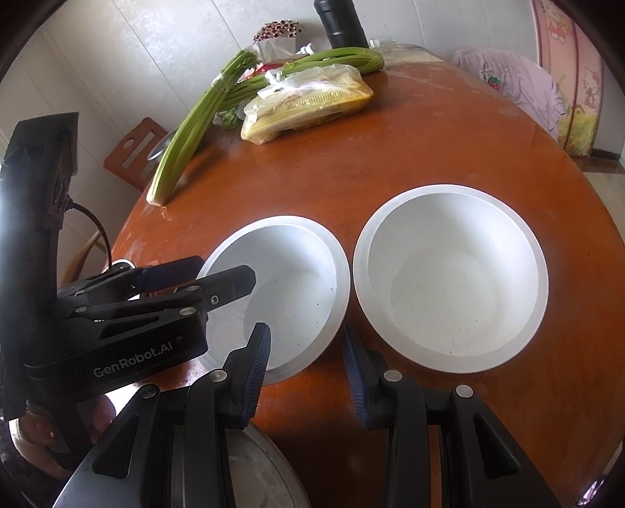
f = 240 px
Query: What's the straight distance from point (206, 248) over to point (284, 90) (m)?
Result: Around 0.280 metres.
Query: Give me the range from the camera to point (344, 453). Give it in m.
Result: Around 0.116 metres.
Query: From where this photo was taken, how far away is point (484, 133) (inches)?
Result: Around 8.2 inches.
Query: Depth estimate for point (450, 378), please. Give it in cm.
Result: Around 11.8 centimetres.
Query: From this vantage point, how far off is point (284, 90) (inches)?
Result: Around 12.3 inches.
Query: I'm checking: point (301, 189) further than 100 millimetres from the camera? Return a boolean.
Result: True
